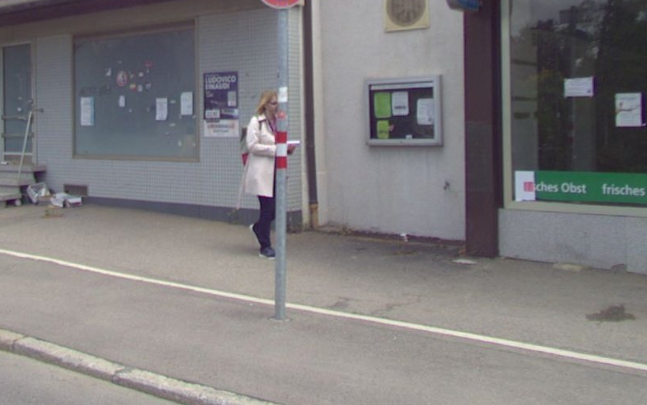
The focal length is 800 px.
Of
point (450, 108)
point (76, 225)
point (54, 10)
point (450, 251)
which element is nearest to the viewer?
point (450, 251)

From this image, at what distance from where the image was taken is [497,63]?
8560 mm

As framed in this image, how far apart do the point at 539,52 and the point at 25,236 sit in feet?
21.2

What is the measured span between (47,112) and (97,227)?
3.13 meters

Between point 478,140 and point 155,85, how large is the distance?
4666 millimetres

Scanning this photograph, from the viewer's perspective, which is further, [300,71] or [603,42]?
[603,42]

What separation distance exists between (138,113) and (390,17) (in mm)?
3812

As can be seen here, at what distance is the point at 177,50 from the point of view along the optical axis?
1078 cm

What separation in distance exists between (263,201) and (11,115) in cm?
679

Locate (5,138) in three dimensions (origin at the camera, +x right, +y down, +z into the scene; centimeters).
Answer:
(-543, -101, 1302)

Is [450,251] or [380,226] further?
[380,226]

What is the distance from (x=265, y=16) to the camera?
32.5 ft

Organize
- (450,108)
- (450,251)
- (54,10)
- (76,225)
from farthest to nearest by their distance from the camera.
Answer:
(54,10)
(76,225)
(450,108)
(450,251)

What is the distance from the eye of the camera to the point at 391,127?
10120 millimetres

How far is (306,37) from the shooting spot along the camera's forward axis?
397 inches

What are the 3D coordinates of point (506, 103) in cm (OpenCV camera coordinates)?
(181, -99, 852)

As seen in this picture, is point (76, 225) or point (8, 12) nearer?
point (76, 225)

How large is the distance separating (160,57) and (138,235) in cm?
264

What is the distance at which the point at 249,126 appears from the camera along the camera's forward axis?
27.9 ft

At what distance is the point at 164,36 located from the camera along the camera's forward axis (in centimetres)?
1087

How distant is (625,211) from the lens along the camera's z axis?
26.5ft

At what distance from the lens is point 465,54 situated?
950 centimetres

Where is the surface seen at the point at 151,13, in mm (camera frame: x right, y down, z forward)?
(-2412, -2568, 10890)
